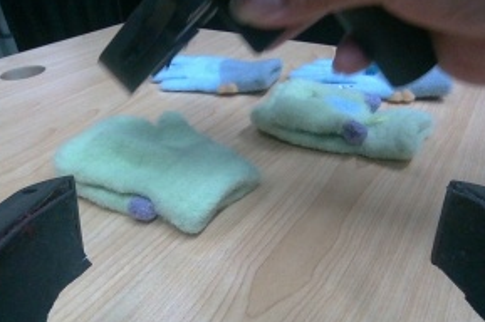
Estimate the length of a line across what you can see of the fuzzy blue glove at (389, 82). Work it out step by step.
Real span: about 13.5 cm
Edge pixels: (290, 75), (449, 87)
Span in pixels = sqrt((449 - 290)^2 + (87 - 75)^2) = 159 px
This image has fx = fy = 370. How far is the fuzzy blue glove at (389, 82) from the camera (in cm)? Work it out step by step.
Distance = focal length * real span / span in pixels = 370 * 13.5 / 159 = 31.4 cm
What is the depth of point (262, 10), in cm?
14.0
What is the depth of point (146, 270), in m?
0.169
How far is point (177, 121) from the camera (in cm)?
24.6
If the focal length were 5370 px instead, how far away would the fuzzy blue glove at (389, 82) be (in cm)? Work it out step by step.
Distance = focal length * real span / span in pixels = 5370 * 13.5 / 159 = 455.9 cm
